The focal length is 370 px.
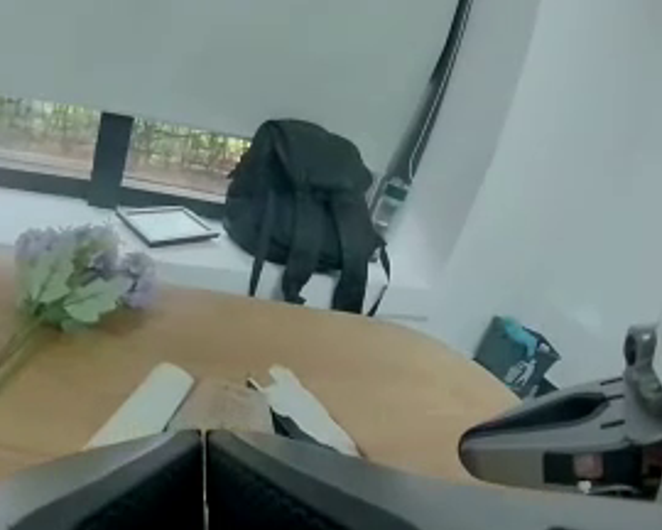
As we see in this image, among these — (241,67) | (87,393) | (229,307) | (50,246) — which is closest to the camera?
(87,393)

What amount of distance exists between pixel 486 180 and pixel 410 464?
0.884 m

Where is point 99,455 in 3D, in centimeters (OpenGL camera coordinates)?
(-5.4, -4.9, -7.4)

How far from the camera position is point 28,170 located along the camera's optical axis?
25.76 inches

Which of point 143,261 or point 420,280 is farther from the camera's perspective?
point 420,280

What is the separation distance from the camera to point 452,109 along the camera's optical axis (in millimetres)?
1126

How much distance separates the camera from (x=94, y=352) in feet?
0.970

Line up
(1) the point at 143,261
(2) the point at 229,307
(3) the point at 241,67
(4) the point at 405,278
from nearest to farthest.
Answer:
(1) the point at 143,261 < (2) the point at 229,307 < (3) the point at 241,67 < (4) the point at 405,278

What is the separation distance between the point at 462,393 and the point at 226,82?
2.520 feet

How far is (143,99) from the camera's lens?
2.225 feet

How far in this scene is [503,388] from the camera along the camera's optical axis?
58.4 cm

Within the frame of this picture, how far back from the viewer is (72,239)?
291 millimetres

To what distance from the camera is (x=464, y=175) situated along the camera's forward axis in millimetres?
1089

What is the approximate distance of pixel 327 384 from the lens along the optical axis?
16.57 inches

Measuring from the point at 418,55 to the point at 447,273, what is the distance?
64.8cm

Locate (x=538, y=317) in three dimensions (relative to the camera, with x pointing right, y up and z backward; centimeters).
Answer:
(97.3, -24.1, -174.9)

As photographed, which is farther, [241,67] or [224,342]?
[241,67]

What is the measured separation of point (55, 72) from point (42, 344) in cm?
60.2

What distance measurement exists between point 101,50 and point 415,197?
3.221 ft

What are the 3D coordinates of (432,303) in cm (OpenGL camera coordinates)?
(31.3, -11.5, -118.1)

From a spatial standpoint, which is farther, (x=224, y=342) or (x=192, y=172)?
(x=192, y=172)

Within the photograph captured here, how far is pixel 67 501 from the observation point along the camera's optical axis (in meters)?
0.054

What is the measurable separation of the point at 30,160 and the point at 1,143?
0.327ft
